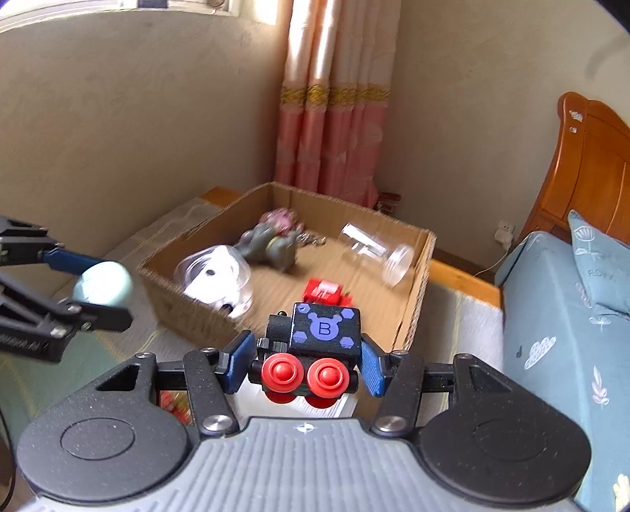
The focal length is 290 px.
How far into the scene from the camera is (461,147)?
1045mm

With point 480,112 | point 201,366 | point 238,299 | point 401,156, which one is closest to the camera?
point 201,366

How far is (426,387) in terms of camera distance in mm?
90

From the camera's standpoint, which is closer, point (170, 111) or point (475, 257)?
point (170, 111)

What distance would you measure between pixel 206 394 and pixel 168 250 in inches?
9.90

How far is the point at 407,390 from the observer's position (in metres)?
0.070

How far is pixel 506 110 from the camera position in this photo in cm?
85.5

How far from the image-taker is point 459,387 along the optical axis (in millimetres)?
70

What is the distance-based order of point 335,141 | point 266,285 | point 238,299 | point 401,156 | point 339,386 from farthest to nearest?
point 401,156 > point 335,141 > point 266,285 > point 238,299 > point 339,386

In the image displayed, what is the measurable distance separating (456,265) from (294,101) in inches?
44.05

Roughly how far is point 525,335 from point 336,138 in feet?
2.653

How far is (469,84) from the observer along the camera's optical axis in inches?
34.42

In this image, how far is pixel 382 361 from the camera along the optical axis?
101 mm

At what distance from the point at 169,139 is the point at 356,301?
0.398 meters

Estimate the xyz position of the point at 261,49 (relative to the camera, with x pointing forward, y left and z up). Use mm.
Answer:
(515, 96, 494)

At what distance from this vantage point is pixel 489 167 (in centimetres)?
103.0

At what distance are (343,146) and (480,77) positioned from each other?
2.453 feet

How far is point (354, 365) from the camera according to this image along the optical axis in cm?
12.8

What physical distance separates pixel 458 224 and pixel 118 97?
1.367 metres

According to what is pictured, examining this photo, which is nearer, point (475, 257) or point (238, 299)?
point (238, 299)

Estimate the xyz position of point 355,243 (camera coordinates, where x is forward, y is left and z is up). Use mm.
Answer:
(375, -66, 34)

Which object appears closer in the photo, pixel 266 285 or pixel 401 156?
pixel 266 285

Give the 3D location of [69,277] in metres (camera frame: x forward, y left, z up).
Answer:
(0.328, 0.344, -0.011)
